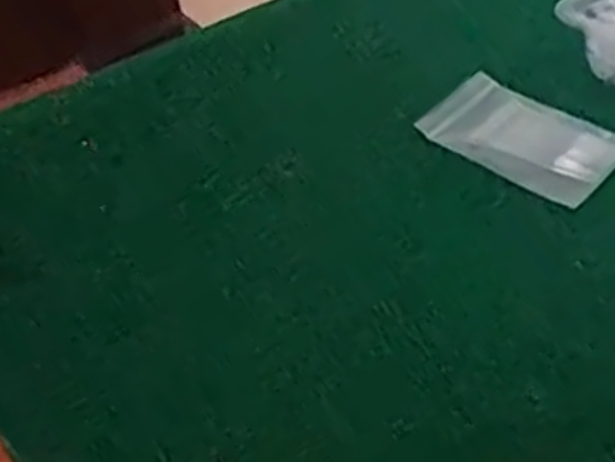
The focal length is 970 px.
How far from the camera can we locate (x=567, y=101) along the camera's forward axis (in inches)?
27.07

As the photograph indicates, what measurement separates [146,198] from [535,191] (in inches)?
12.45

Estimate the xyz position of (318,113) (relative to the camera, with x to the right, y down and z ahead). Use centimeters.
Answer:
(1.0, -10.0, 82.8)

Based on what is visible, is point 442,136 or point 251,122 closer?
point 442,136

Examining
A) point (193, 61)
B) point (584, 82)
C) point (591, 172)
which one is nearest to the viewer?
point (591, 172)

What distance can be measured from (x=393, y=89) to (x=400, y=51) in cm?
3.2

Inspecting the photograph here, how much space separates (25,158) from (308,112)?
248 mm

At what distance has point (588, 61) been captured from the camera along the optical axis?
2.230 feet

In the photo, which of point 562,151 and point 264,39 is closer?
point 562,151

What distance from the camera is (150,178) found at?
778 mm

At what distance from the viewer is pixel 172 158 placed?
782 mm

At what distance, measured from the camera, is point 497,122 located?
638 millimetres

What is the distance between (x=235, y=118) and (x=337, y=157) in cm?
9.7

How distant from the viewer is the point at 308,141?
0.83m

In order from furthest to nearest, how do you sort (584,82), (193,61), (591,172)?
(193,61) → (584,82) → (591,172)

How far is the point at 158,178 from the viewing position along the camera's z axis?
0.78m

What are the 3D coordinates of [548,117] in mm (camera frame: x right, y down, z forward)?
(160, -76, 650)

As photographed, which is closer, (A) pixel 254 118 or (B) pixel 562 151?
(B) pixel 562 151

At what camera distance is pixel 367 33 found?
0.82m

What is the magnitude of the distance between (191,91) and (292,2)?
11.2cm

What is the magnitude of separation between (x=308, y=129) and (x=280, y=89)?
0.136 feet

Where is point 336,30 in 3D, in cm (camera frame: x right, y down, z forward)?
(2.4, -16.8, 81.6)

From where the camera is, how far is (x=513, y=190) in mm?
602
